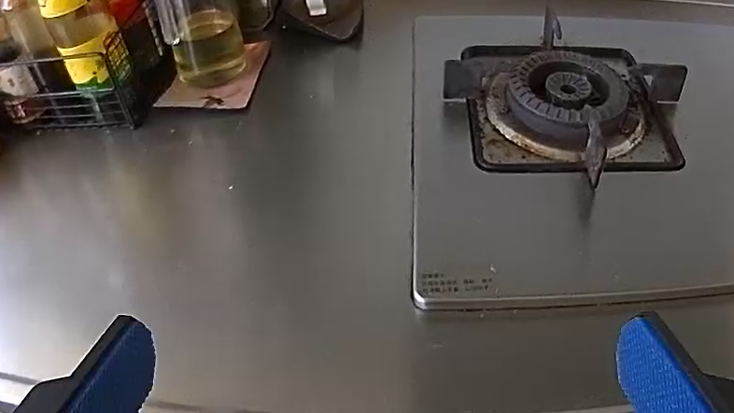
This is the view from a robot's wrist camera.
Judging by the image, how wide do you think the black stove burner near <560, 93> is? 4.5 in or so.
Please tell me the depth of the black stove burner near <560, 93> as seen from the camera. 20.4 in or so.
